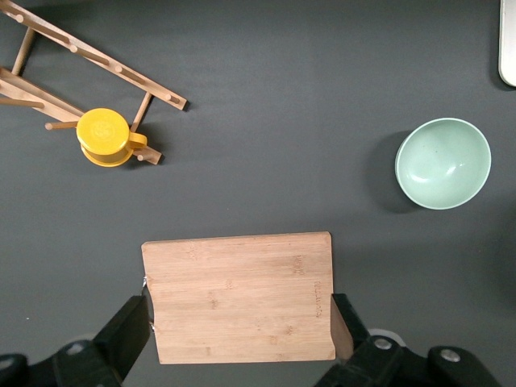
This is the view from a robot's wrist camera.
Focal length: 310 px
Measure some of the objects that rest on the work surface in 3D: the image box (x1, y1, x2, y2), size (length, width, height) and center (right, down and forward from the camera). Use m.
1. mint green bowl: [395, 118, 491, 210], [0.128, 0.126, 0.050], [0.281, -0.045, 0.483] m

